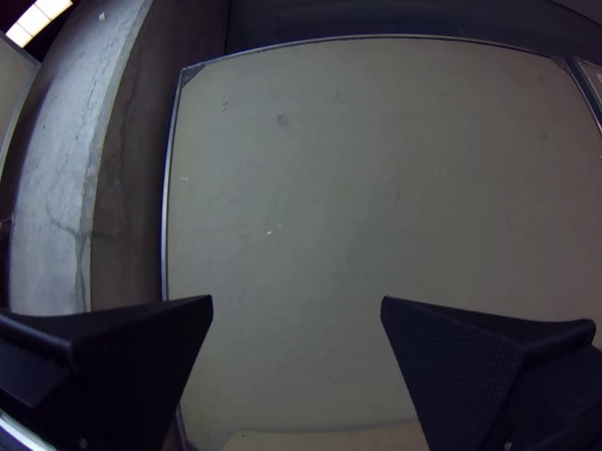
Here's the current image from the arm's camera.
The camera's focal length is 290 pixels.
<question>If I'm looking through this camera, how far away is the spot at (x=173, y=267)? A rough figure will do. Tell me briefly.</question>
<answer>Looks like 66 centimetres.</answer>
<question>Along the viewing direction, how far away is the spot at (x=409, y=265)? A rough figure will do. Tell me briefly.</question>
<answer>The depth is 59 centimetres.</answer>
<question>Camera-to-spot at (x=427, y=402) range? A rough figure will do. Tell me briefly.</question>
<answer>It's roughly 7 centimetres from the lens.</answer>
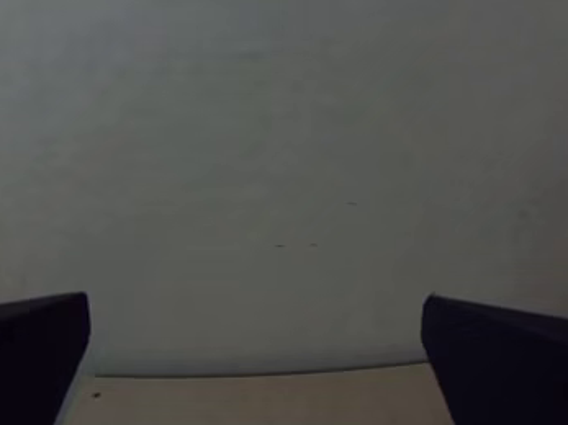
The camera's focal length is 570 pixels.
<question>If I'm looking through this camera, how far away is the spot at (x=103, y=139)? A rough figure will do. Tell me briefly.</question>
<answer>Looks like 46 centimetres.</answer>
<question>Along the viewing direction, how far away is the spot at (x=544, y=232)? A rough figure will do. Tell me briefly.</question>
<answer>The depth is 49 centimetres.</answer>
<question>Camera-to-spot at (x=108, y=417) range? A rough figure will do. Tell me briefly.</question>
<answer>It's roughly 52 centimetres from the lens.</answer>
